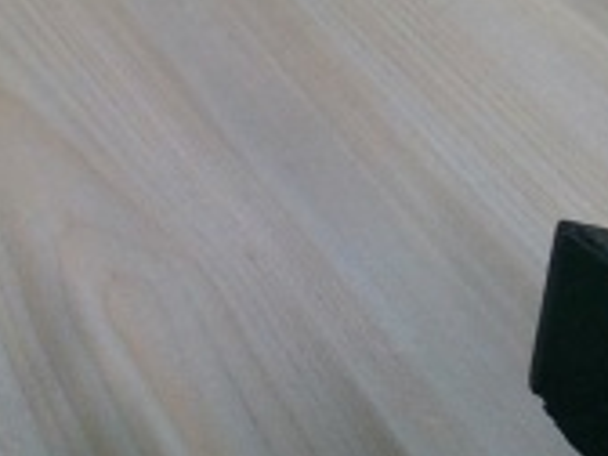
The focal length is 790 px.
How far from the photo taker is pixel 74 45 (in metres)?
0.162

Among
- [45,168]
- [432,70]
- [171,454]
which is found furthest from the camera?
[432,70]

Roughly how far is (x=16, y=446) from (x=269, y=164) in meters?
0.070

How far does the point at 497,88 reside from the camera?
170mm

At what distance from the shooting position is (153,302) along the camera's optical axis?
0.449ft

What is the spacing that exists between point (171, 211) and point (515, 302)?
0.206 ft

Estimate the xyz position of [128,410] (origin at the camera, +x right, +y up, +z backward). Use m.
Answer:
(-0.029, -0.030, -0.127)

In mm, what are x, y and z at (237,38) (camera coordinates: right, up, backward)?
(-15, 41, -169)

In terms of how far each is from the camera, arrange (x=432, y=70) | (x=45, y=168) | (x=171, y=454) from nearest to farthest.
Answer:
(x=171, y=454) → (x=45, y=168) → (x=432, y=70)

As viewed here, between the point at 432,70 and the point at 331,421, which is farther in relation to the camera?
the point at 432,70

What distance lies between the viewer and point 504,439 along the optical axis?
0.441 feet

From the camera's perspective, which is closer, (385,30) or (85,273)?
(85,273)

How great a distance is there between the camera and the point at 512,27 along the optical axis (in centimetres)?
17.9

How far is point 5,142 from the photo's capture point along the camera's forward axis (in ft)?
0.488

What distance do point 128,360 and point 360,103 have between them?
7.1cm

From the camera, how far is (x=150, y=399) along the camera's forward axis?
0.128m

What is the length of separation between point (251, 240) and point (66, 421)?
4.6cm

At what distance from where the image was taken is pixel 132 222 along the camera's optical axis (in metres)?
0.144

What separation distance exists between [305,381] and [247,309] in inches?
0.62

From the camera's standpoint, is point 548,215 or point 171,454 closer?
point 171,454

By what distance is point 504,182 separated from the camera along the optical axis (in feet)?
0.520

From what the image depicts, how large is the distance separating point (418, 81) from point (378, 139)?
0.058 ft

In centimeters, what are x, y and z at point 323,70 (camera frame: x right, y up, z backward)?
(0.4, 3.3, -16.7)
